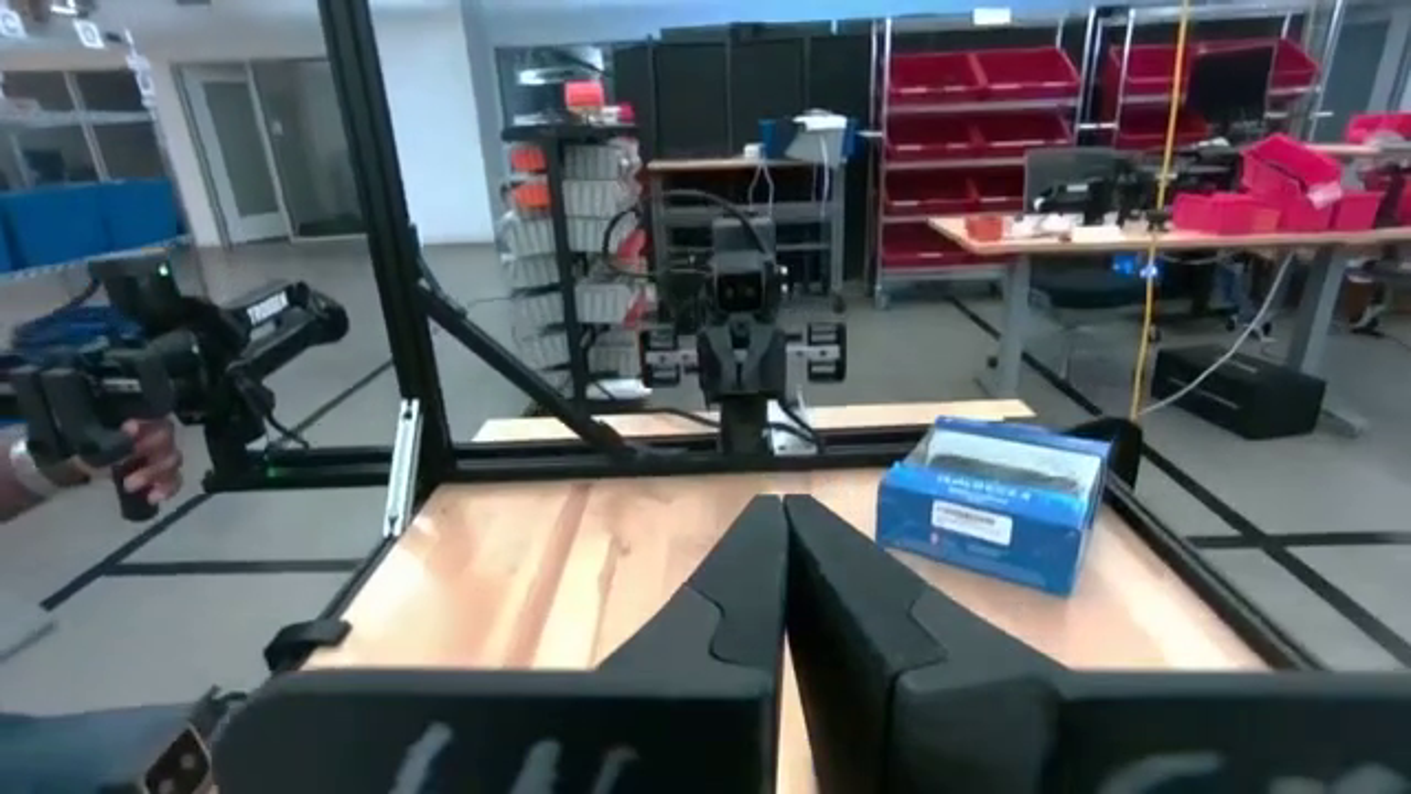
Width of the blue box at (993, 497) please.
I'd say 16.6 cm.

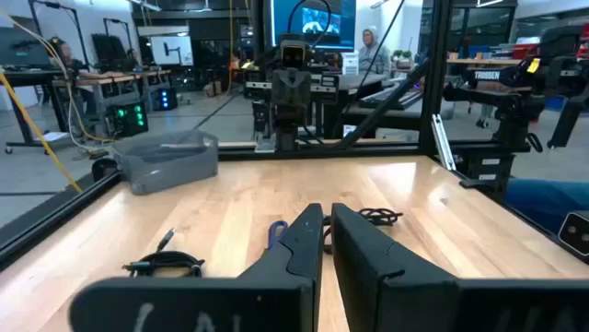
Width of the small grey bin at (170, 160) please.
I'd say 18.4 cm.

